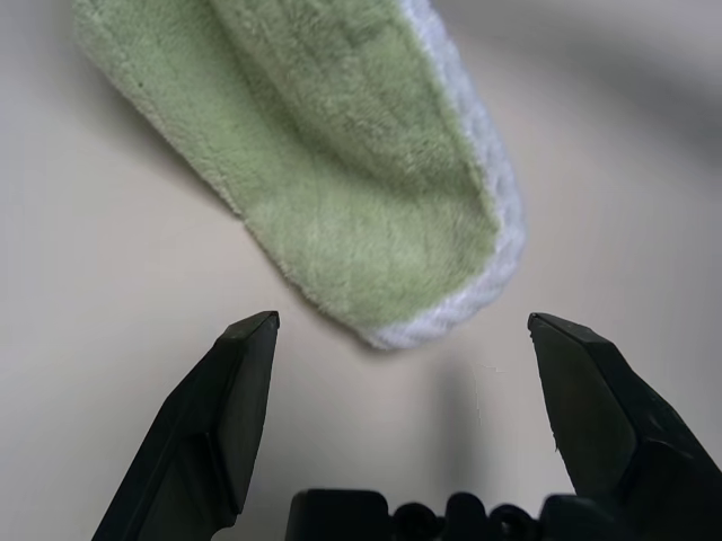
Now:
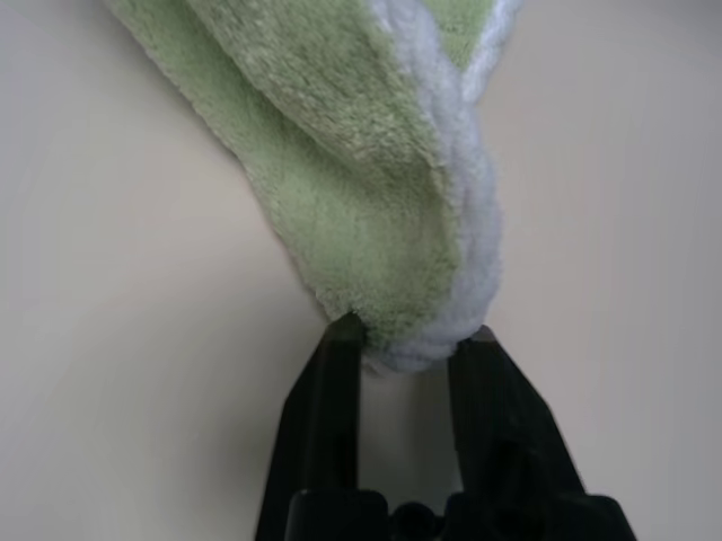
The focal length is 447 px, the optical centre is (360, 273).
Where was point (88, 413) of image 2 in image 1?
[66, 456]
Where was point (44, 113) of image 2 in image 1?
[16, 183]
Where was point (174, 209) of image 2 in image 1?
[147, 265]
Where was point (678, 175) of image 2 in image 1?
[548, 228]
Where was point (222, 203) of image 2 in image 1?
[192, 259]
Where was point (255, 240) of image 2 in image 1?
[221, 290]
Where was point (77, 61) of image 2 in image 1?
[48, 138]
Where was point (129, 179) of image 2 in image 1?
[104, 240]
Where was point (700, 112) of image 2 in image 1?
[557, 183]
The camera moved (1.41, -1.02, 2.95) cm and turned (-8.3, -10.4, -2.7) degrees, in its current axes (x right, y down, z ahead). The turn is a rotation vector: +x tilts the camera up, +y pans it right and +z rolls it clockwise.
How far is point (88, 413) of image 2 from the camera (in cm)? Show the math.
Match in image 1: (66, 456)
Lens distortion: small
With the camera's turn undone = (66, 456) rotated by (8.3, 10.4, 2.7) degrees = (175, 361)
Shift in x = 175 - 88 = 87 px
Pixels from centre = 175 - 360 = -185 px
Depth = (focal length * move right - pixels from centre * move ahead) / shift = (447 * 1.41 - (-185) * 2.95) / 87 = (630.27 - (-545.75)) / 87 = 1176.02 / 87 = 13.5 cm
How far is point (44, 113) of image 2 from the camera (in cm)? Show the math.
Match in image 1: (16, 183)
Lens distortion: small
With the camera's turn undone = (16, 183) rotated by (8.3, 10.4, 2.7) degrees = (126, 114)
Shift in x = 126 - 44 = 82 px
Pixels from centre = 126 - 360 = -234 px
Depth = (focal length * move right - pixels from centre * move ahead) / shift = (447 * 1.41 - (-234) * 2.95) / 82 = (630.27 - (-690.3)) / 82 = 1320.57 / 82 = 16.1 cm
